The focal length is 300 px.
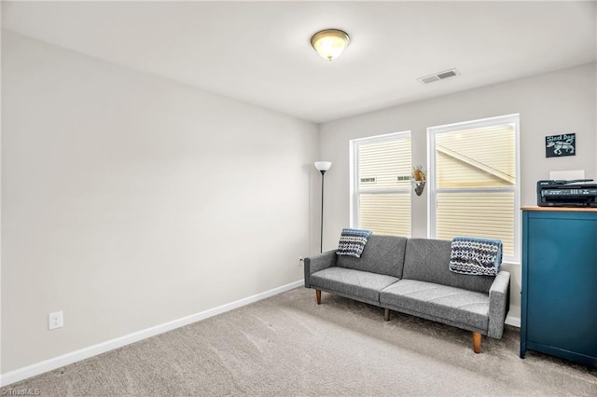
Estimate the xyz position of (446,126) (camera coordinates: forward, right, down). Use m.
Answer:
(3.56, 1.74, -0.85)

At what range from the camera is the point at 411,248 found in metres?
3.54

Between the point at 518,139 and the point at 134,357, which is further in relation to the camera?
the point at 518,139

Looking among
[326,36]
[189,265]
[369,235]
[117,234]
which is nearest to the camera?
[326,36]

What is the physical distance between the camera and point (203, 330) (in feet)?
9.86

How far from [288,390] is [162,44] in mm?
2719

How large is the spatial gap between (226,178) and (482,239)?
2.82 m

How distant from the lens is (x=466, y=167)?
3479 mm

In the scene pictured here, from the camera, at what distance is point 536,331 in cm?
244

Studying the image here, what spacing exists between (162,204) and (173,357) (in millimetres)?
1381

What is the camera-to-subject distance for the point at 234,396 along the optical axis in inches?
79.2

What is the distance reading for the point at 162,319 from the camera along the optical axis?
299cm

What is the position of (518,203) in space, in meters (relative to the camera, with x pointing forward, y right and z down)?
(3.14, 2.28, 0.05)

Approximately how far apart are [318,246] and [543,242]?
288cm

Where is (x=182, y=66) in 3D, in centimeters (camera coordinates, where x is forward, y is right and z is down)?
(275, -105, -120)

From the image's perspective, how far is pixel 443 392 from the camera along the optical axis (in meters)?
2.03

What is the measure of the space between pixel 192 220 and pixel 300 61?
1923mm

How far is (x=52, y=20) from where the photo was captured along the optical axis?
80.5 inches

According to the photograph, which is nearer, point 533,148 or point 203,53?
point 203,53

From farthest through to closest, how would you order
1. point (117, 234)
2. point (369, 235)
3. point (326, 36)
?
point (369, 235) → point (117, 234) → point (326, 36)

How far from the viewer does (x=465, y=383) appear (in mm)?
2121

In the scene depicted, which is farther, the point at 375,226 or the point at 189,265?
the point at 375,226

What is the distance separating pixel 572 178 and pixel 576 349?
145 cm
